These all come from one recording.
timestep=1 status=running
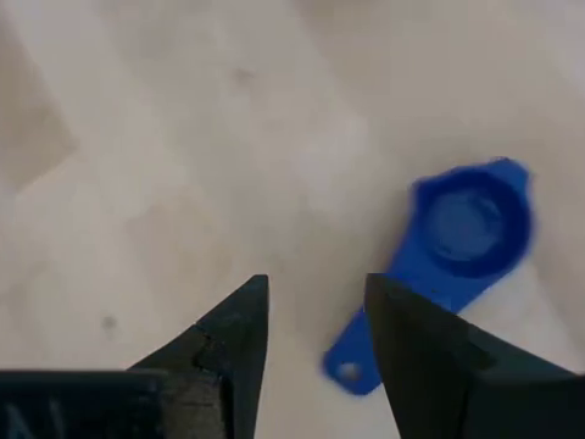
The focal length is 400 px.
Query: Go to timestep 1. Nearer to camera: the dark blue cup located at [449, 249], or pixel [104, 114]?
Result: The dark blue cup located at [449, 249]
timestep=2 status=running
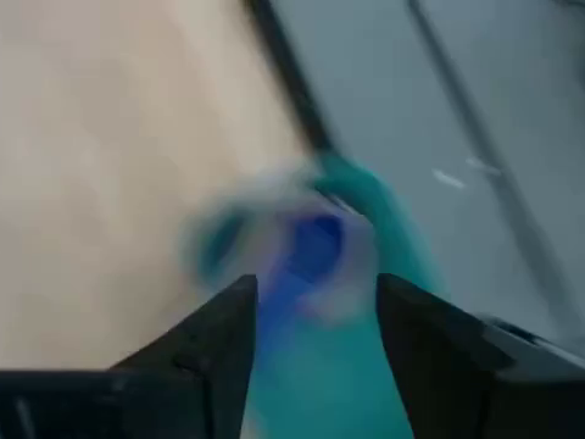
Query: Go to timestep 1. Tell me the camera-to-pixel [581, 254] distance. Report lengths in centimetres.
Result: Approx. 20.1 cm
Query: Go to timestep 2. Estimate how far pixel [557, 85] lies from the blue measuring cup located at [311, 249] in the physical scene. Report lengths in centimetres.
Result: Approx. 47.6 cm
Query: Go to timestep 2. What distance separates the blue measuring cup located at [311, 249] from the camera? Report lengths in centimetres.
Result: Approx. 26.3 cm
